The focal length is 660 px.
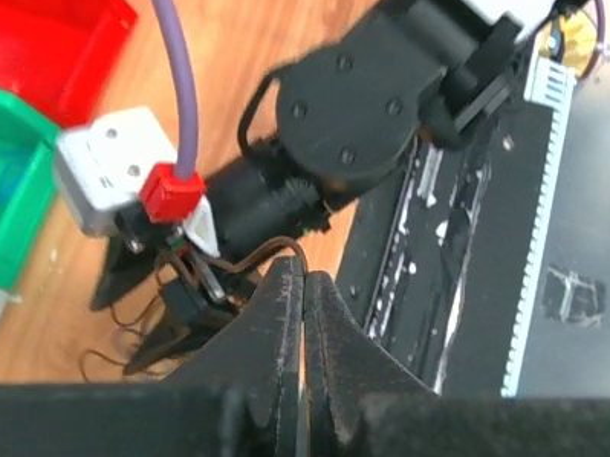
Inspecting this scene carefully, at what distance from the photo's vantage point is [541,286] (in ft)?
1.859

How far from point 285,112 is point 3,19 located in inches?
15.29

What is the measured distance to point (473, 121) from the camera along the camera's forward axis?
0.352m

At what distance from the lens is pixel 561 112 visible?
61.6 cm

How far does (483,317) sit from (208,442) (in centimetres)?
54.0

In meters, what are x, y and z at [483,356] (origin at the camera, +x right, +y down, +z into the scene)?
(0.145, 0.104, 0.542)

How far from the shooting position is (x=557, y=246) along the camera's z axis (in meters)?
0.579

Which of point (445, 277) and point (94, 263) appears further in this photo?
point (445, 277)

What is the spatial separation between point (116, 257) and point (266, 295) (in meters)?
0.270

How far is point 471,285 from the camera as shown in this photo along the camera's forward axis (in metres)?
0.556

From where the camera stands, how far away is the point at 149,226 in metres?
0.272

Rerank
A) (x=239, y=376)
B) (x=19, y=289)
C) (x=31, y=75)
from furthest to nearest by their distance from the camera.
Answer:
(x=31, y=75)
(x=19, y=289)
(x=239, y=376)

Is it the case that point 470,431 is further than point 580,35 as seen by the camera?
No

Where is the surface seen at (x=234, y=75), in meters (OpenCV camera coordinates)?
(-0.061, -0.133, 0.566)

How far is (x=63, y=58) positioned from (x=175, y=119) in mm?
105

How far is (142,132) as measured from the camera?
274 millimetres

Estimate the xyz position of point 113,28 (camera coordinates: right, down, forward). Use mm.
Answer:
(-152, -159, 516)

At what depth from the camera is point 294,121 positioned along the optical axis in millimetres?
263

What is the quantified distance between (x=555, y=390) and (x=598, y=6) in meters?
0.373

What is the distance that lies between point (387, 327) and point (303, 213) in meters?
0.232

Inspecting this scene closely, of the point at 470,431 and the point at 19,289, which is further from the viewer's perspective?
the point at 19,289

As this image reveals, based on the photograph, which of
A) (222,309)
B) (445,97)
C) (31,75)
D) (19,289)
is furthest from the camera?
(31,75)

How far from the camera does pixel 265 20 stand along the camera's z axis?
1.918ft
